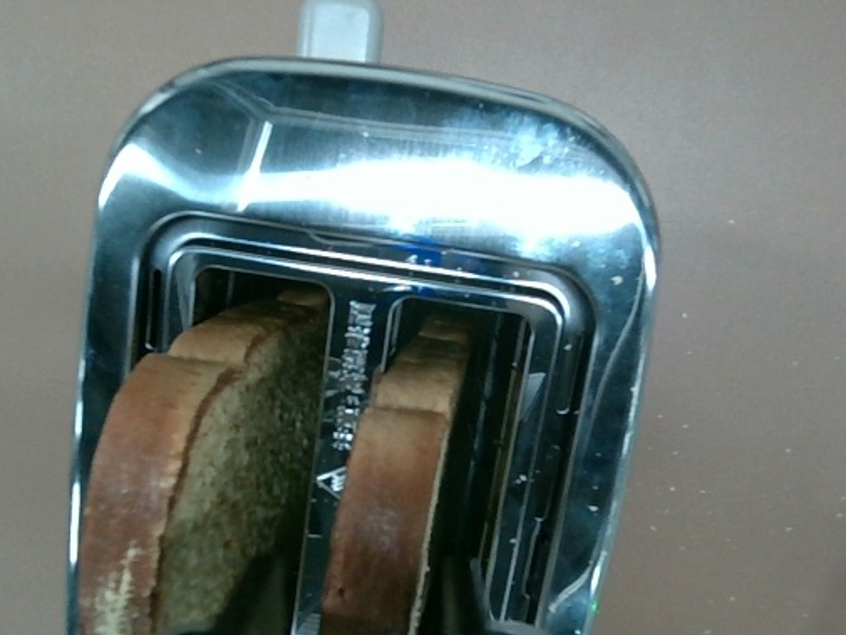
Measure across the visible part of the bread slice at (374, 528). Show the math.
Actual span ~ 2.0 cm
Edges: (335, 521), (428, 538)
Apparent span = sqrt((428 - 335)**2 + (538 - 521)**2) = 95 px
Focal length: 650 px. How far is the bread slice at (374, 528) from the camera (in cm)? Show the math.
Distance from the camera = focal length * actual span / apparent span = 650 * 2.0 / 95 = 13.7 cm
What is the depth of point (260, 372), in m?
0.173
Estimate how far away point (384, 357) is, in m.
0.170
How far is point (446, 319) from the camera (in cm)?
18.1
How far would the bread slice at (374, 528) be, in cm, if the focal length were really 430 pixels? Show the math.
Distance from the camera = focal length * actual span / apparent span = 430 * 2.0 / 95 = 9.1 cm
